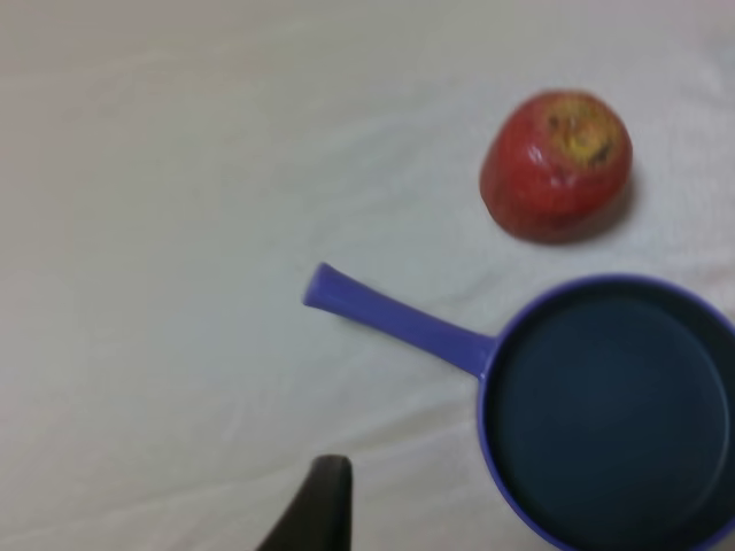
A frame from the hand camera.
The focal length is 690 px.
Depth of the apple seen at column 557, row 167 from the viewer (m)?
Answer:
~0.336 m
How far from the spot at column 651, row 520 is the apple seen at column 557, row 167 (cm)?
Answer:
~19.0 cm
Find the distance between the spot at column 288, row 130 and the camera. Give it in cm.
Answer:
~41.3 cm
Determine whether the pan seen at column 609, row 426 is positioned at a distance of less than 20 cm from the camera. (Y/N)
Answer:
N
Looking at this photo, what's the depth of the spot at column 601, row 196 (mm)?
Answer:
~342 mm
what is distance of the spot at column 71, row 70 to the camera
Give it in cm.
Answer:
~42.4 cm
